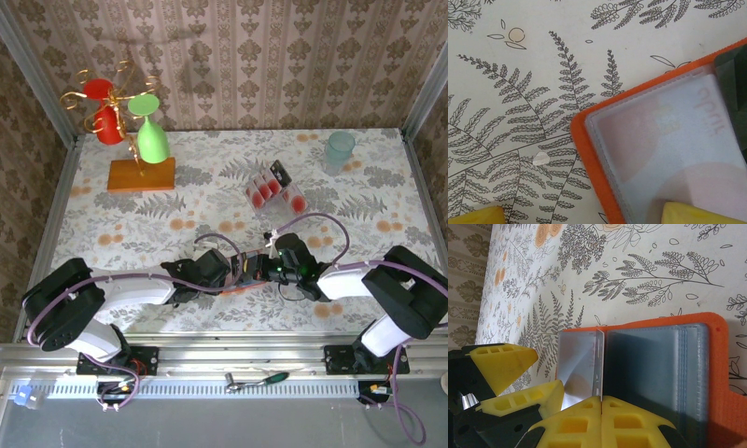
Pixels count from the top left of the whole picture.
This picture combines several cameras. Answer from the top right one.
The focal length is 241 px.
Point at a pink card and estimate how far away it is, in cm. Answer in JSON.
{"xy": [675, 159], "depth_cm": 9.8}
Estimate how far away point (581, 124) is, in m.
0.103
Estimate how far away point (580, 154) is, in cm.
10.3
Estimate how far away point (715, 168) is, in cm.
9.7
